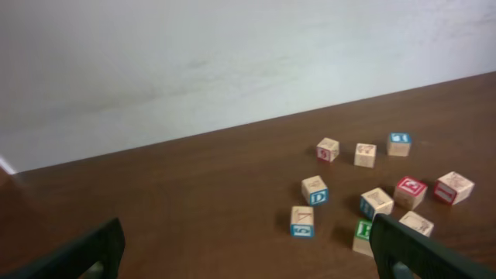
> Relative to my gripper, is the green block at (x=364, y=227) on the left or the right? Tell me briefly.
Right, I think.
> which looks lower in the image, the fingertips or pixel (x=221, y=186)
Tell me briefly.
The fingertips are lower in the image.
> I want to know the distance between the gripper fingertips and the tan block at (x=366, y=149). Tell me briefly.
I'd put it at 0.401 m.
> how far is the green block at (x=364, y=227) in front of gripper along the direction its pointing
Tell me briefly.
Close to 0.170 m.
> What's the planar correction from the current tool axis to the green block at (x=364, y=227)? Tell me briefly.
Move the gripper 0.150 m right and 0.171 m down.
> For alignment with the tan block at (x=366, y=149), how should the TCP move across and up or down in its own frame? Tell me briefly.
Shift 0.205 m right and 0.136 m down.
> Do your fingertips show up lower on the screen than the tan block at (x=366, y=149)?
Yes.
